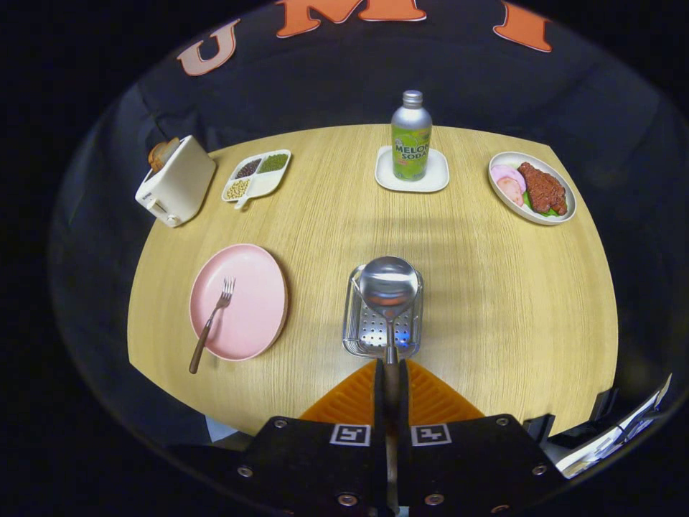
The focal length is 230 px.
The real-world distance between the wooden table at pixel <501, 288> and the fork at pixel <212, 324> is approximately 470 mm.
The distance between the camera and the pink plate at pixel <249, 316> comes out to 344 mm.
The fork at pixel <212, 324> sits 351 mm from the camera.
In this image, the depth of the soda bottle at pixel <411, 136> is roughly 283 mm.
Measured in 3D, the distance from the soda bottle at pixel <411, 136> to the pink plate at pixel <249, 316> is 391 mm.
Along the camera's viewing axis, the surface at <196, 299> is 361 mm out.
